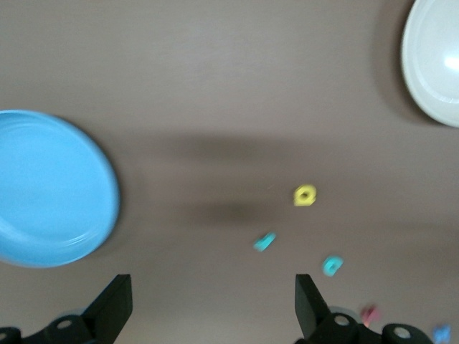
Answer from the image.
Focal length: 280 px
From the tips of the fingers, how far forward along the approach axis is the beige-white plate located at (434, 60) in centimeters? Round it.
18
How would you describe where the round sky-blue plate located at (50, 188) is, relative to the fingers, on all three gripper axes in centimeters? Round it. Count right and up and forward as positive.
-22, 3, 19
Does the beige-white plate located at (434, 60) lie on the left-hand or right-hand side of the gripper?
right
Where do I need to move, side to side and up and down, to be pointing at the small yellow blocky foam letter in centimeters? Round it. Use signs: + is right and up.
11, 1
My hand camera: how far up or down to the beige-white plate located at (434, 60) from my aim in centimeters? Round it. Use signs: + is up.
18
